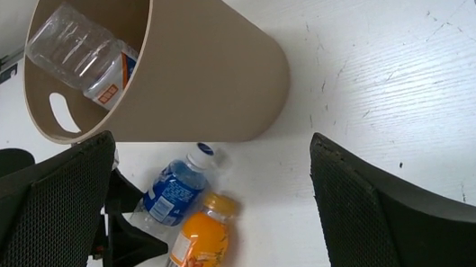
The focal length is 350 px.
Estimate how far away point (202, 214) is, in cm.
44.5
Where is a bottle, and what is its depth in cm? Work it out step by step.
Location: (71, 48)
Edges: (65, 82), (102, 27)
Size in the image = sqrt((102 - 65)^2 + (82 - 27)^2) = 66 px
Actual size ≈ 6.5 cm
Distance from the camera = focal length * actual size / size in the image = 350 * 6.5 / 66 = 34.5 cm
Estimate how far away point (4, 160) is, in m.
0.383
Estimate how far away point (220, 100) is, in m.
0.337
